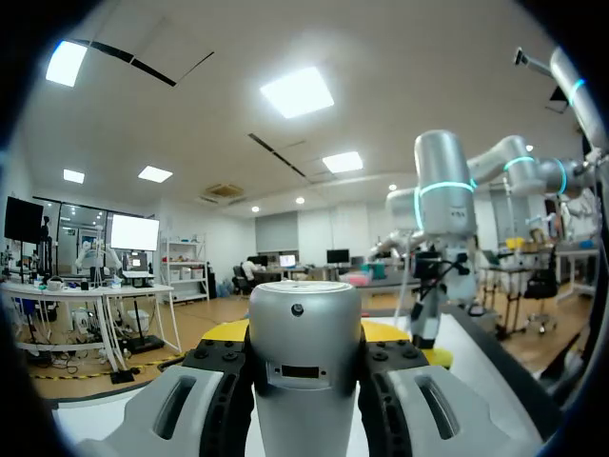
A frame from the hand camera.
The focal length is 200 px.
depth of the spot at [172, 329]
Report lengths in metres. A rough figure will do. Close to 2.17 metres.
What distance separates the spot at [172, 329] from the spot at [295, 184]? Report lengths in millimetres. Straight line: 3646 millimetres.
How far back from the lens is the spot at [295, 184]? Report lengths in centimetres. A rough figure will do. 428 centimetres, roughly.
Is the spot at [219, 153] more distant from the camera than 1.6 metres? yep
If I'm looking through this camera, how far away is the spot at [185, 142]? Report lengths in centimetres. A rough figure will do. About 224 centimetres.
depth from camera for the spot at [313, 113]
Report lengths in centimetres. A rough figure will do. The camera is 210 centimetres from the spot at [313, 113].
